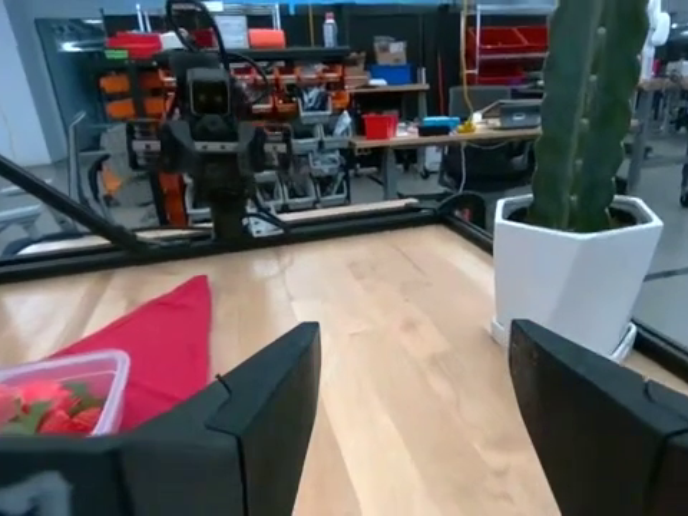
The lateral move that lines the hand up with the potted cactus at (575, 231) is 0.160 m right.
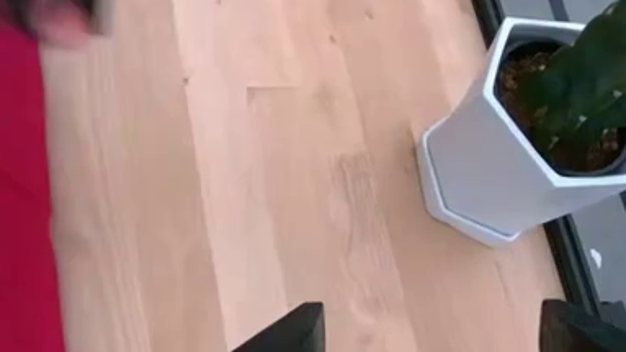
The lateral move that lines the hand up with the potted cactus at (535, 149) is 0.095 m right.
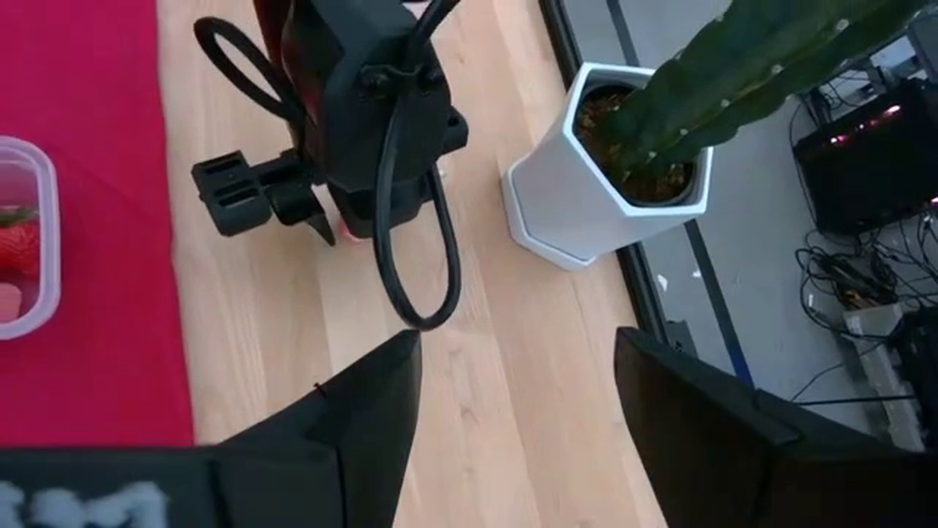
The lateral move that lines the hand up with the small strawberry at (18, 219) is 0.288 m left.
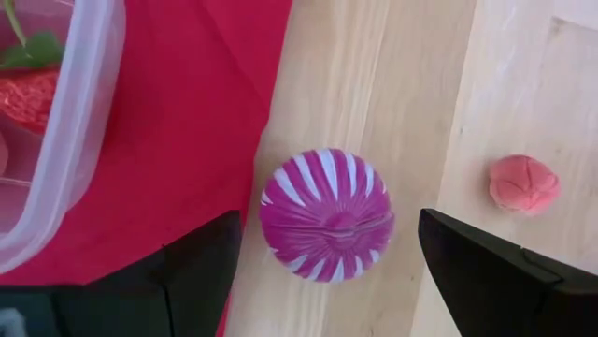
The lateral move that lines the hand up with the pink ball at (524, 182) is 0.098 m right.
